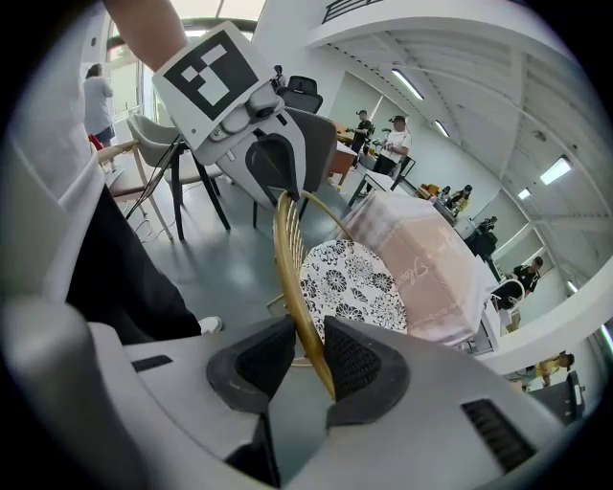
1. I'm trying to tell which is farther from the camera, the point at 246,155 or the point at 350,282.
The point at 350,282
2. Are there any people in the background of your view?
Yes, several people are in the background.
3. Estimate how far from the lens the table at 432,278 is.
Around 36.1 cm
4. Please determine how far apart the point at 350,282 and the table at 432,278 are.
Around 26.5 cm
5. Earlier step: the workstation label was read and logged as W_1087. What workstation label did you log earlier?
W_1087
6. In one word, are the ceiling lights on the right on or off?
On
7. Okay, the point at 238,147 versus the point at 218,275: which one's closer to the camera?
The point at 238,147
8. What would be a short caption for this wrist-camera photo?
Grippers handling furniture in a busy workspace
